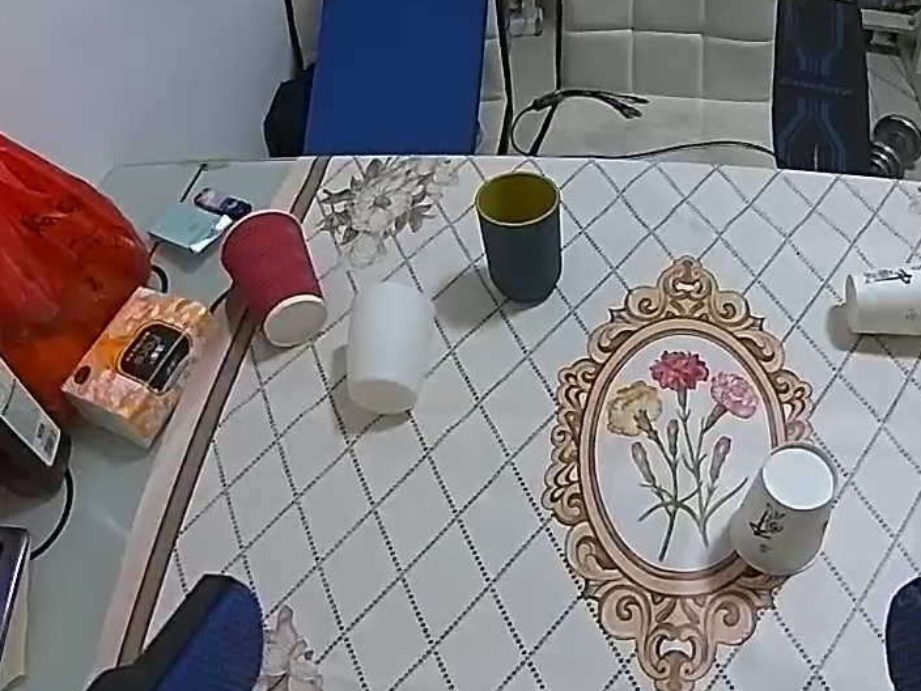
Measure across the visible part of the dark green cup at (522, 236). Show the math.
Real size: about 12.6 cm
Edge pixels: (512, 170), (534, 306)
Size in the image = sqrt((534 - 512)^2 + (306 - 170)^2) = 138 px
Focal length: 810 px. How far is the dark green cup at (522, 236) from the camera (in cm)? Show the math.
Depth = focal length * real size / size in the image = 810 * 12.6 / 138 = 74.0 cm
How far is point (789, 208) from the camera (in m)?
0.817
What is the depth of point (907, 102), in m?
2.186
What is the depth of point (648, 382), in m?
0.688
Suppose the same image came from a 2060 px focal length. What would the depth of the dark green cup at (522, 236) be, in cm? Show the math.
Depth = focal length * real size / size in the image = 2060 * 12.6 / 138 = 188.1 cm
